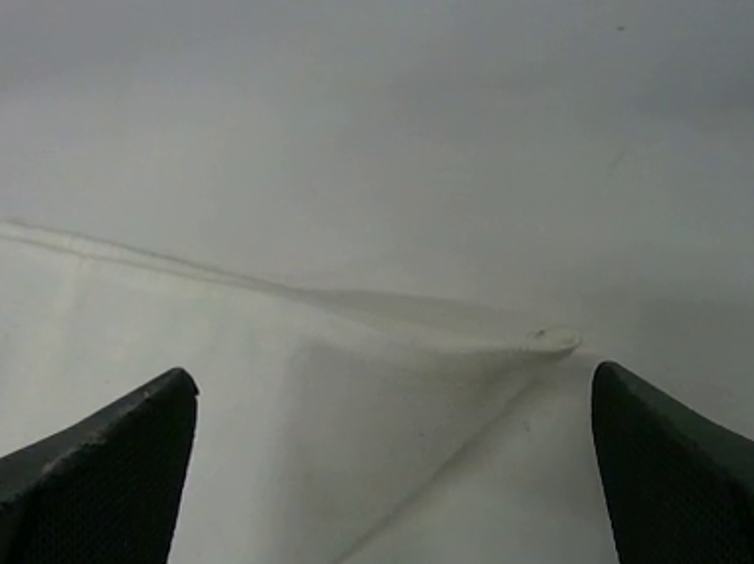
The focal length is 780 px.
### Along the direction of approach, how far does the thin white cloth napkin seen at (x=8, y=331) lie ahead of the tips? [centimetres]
~11.5 centimeters

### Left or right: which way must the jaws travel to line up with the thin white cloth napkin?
left

